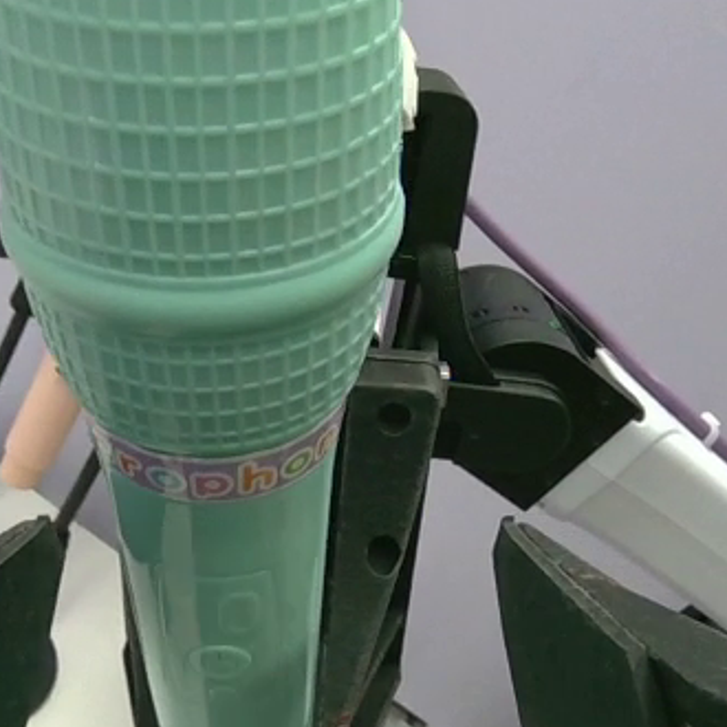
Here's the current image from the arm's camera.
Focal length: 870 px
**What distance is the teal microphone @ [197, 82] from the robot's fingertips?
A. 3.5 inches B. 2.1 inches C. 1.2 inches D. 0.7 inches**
A

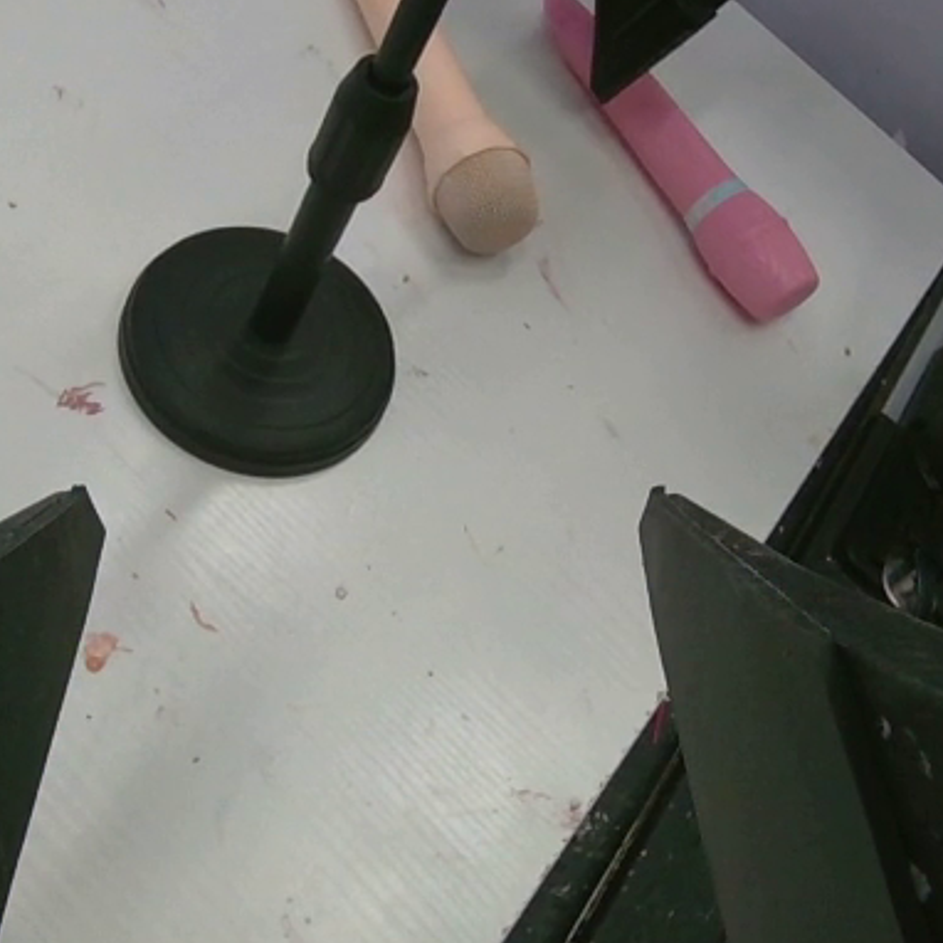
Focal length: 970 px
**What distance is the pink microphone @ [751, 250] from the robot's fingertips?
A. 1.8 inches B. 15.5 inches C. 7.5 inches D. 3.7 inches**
B

